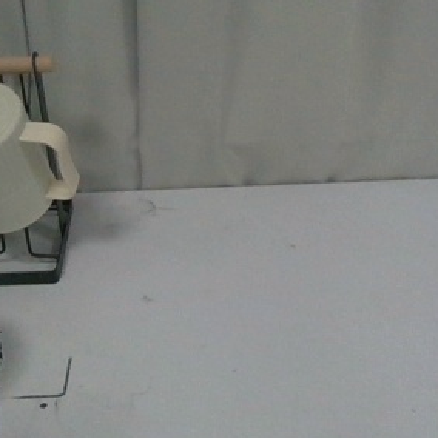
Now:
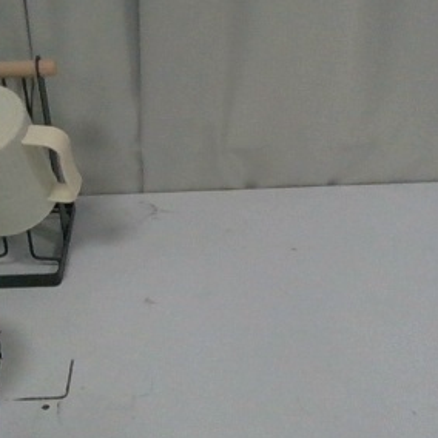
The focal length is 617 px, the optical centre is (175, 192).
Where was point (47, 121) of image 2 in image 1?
[44, 117]
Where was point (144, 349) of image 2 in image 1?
[142, 347]
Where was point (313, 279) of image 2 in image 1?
[312, 277]
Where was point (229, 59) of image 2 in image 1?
[227, 55]
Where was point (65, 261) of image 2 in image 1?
[63, 258]
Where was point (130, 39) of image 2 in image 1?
[128, 35]
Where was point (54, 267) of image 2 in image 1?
[52, 265]
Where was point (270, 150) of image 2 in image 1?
[269, 147]
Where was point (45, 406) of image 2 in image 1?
[43, 404]
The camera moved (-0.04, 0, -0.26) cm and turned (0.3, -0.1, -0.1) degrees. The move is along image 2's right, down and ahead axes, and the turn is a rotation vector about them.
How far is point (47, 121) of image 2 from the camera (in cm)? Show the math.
Same point in image 1: (44, 117)
Lens distortion: small
Corrected for the turn = (44, 117) rotated by (-0.3, 0.1, 0.1) degrees = (45, 120)
Parallax in x = 45 − 47 = -2 px, too small to triangulate
Depth by eye ≈ 50.8 cm
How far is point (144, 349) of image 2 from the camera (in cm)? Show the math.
Same point in image 1: (142, 347)
Lens distortion: small
Corrected for the turn = (142, 347) rotated by (-0.3, 0.1, 0.1) degrees = (143, 350)
Parallax in x = 143 − 144 = -1 px, too small to triangulate
Depth by eye ≈ 46.0 cm
